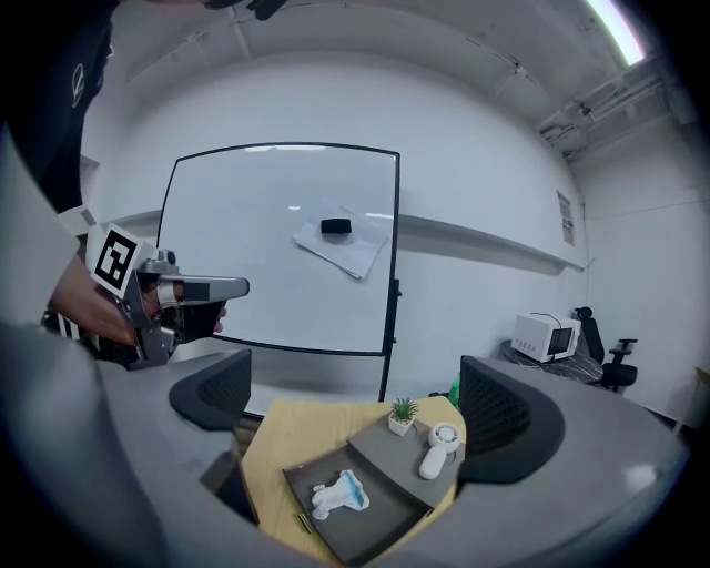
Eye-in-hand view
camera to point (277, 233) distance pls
about 61.2 centimetres

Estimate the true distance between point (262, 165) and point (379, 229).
about 58.1 centimetres

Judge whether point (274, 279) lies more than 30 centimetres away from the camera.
yes

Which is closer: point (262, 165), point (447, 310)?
point (262, 165)

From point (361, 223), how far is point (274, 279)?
about 40.2 centimetres

